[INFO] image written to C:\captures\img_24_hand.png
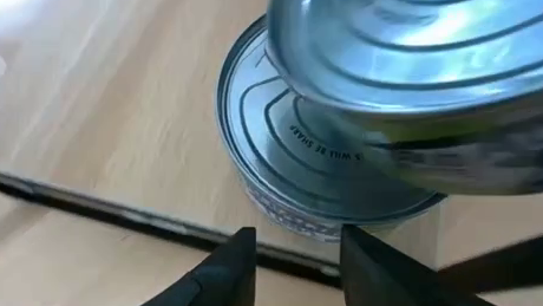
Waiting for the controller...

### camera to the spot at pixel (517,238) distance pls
17.8 centimeters.

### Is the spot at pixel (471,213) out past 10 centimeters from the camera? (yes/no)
Yes.

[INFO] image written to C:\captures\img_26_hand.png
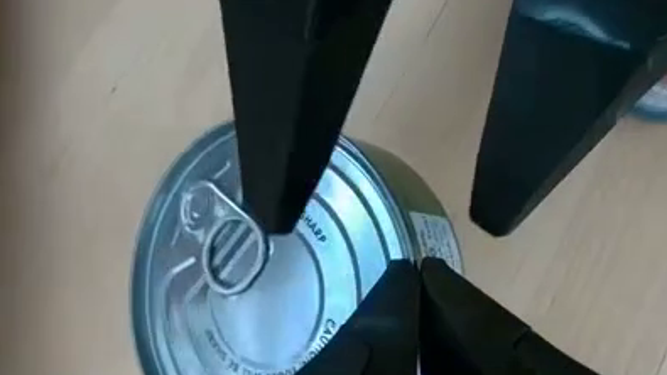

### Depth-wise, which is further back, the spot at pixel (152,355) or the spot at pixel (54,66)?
The spot at pixel (54,66).

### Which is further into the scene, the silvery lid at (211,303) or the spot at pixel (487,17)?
The spot at pixel (487,17).

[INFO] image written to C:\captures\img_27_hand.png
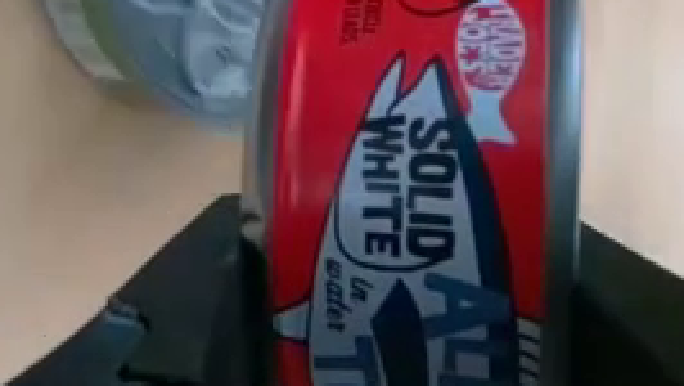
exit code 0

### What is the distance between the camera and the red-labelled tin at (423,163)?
8.4 centimeters.

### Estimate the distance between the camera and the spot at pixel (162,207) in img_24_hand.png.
17.9 centimeters.

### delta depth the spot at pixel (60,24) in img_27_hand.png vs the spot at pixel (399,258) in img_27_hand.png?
9.0 centimeters.

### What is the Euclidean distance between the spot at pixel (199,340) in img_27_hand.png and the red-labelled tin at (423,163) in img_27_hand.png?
2.9 centimeters.

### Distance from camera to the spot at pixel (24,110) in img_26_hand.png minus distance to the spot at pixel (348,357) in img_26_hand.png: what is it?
13.6 centimeters.

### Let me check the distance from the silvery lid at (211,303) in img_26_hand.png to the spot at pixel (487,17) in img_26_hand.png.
14.9 centimeters.

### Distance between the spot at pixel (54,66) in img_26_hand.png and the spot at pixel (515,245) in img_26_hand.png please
17.9 centimeters.

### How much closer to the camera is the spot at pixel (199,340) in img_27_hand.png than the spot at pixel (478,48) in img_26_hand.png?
13.3 centimeters.

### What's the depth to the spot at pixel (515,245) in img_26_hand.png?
18.3 centimeters.

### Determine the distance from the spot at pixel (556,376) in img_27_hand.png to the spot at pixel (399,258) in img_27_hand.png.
1.9 centimeters.

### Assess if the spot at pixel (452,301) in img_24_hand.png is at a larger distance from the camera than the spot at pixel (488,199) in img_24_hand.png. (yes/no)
No.

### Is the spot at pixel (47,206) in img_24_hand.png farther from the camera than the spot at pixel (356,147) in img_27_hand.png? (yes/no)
Yes.

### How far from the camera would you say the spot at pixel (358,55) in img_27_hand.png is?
8.7 centimeters.

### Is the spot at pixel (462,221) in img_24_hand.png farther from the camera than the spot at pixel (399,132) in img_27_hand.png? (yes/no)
Yes.

